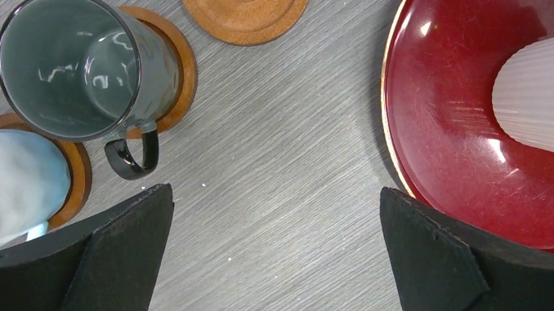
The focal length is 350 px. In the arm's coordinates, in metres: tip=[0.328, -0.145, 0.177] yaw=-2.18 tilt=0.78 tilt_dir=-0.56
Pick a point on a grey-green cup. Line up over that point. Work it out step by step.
Grey-green cup: pixel (87, 65)
Going straight down, the gripper lands at: (286, 153)
Offset right in the image ≈ -0.161 m
Offset up in the image ≈ 0.074 m
Image right, in the arm's axes = (cos(yaw), sin(yaw)) = (cos(-2.18), sin(-2.18)) = (-0.572, -0.820)
Image up, in the arm's axes = (-sin(yaw), cos(yaw)) = (0.820, -0.572)
Move = offset right × image right + offset up × image up = -0.161 × (-0.572, -0.820) + 0.074 × (0.820, -0.572) = (0.153, 0.090) m
New position = tip + move = (0.328, -0.145) + (0.153, 0.090) = (0.481, -0.055) m
Length of the move = √(0.153² + 0.090²) = 0.178 m
Lined up before the move (within 0.02 m)? 0.178 ≥ 0.02, so no
